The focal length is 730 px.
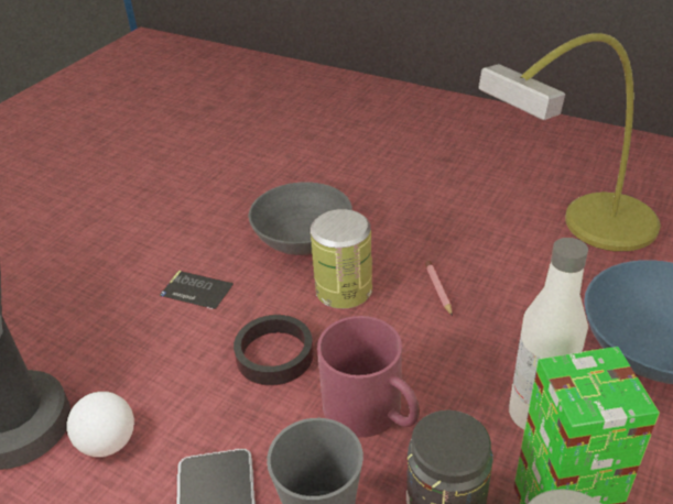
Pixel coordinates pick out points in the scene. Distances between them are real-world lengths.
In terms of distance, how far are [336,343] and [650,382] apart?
1.173 feet

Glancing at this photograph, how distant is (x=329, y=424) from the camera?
2.221 feet

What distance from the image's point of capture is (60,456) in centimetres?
78.1

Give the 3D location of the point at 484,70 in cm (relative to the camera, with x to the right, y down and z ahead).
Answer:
(15.6, -19.1, 77.1)

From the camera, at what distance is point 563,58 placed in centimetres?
123.5

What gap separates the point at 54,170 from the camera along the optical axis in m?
1.23

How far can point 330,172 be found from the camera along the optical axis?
3.888 feet

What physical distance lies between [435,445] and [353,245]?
303 millimetres

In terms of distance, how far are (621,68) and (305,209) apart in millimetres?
576

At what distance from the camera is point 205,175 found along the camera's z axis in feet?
3.92

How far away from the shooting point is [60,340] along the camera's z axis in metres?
0.92

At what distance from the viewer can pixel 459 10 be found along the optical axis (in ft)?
4.19

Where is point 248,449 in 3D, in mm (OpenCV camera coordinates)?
(-94, 211, 776)

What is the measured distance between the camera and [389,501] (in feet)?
2.37

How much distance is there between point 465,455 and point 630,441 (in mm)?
133

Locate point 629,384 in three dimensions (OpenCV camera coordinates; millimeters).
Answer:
(233, 106, 580)

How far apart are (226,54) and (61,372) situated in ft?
2.93
